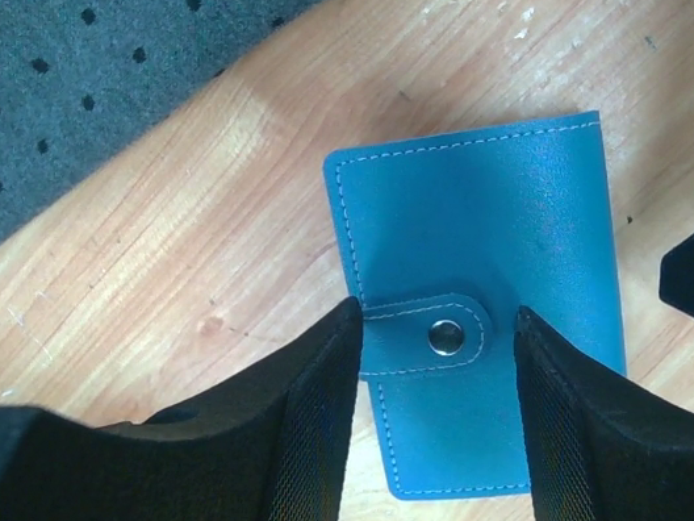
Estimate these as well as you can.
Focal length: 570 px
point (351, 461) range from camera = 196 millimeters
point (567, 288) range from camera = 143 millimeters
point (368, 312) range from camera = 154 millimeters
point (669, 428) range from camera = 67 millimeters
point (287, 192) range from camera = 177 millimeters
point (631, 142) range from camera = 150 millimeters
